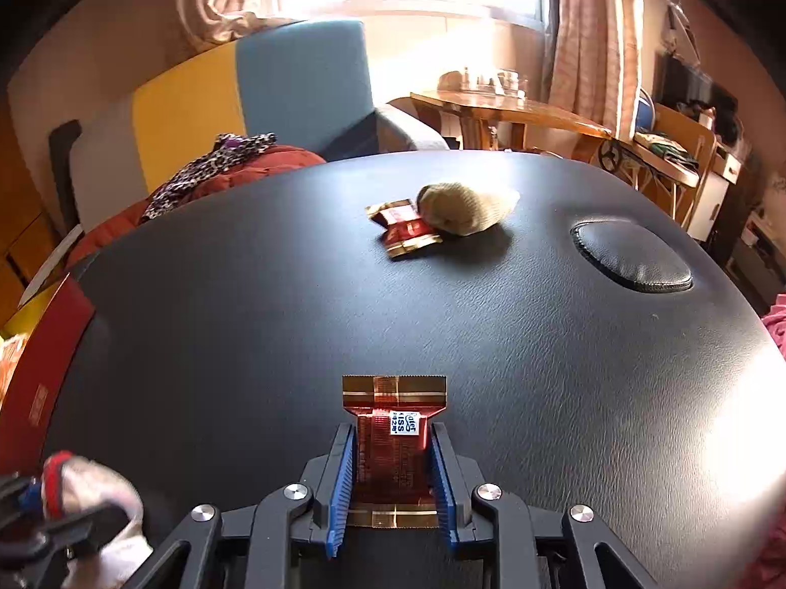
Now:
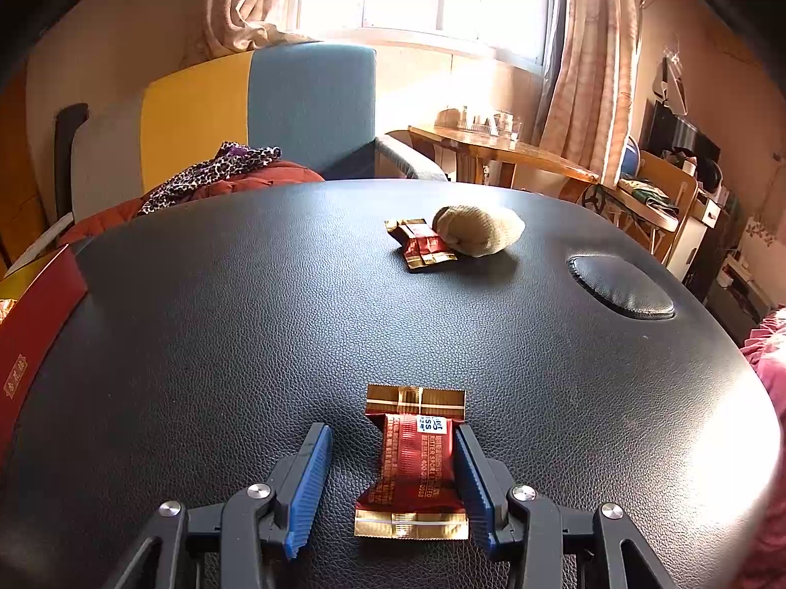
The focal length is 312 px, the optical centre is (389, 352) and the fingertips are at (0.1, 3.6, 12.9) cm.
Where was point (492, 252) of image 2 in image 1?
[481, 229]
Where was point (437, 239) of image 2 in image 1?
[419, 222]
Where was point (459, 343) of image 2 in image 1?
[439, 336]
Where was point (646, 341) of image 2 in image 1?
[655, 321]
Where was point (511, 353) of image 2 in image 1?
[496, 344]
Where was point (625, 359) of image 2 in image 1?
[629, 344]
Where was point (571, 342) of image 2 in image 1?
[567, 326]
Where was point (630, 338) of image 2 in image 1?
[636, 317]
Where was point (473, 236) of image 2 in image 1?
[457, 215]
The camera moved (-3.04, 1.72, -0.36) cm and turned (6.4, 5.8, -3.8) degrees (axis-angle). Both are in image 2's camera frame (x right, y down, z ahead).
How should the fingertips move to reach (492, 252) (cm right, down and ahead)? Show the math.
Match in image 1: (481, 229)
Lens distortion: small
With the camera's turn undone = (481, 229) rotated by (-6.4, -5.8, 3.8) degrees = (451, 275)
Shift in x = 451 - 492 = -41 px
Pixels from centre = 451 - 389 = 62 px
Depth = (focal length × move right - pixels from centre × move ahead) / shift = (312 × (-3.04) - 62 × (-0.36)) / (-41) = (-948.48 - (-22.32)) / (-41) = -926.16 / (-41) = 22.6 cm
Right of the camera ≈ 8.1 cm
Down from the camera ≈ -7.8 cm
Offset = (right, down, depth) - fingertips = (8.1, -7.8, 22.6) - (0.1, 3.6, 12.9) = (8.0, -11.4, 9.7) cm
Would closing now pinch that exact spot? no
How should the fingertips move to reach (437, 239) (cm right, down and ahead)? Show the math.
Match in image 1: (419, 222)
Lens distortion: small
With the camera's turn undone = (419, 222) rotated by (-6.4, -5.8, 3.8) degrees = (394, 263)
Shift in x = 394 - 437 = -43 px
Pixels from centre = 394 - 389 = 5 px
Depth = (focal length × move right - pixels from centre × move ahead) / shift = (312 × (-3.04) - 5 × (-0.36)) / (-43) = (-948.48 - (-1.8)) / (-43) = -946.68 / (-43) = 22.0 cm
Right of the camera ≈ 3.6 cm
Down from the camera ≈ -8.4 cm
Offset = (right, down, depth) - fingertips = (3.6, -8.4, 22.0) - (0.1, 3.6, 12.9) = (3.5, -12.0, 9.1) cm
Would closing now pinch that exact spot? no
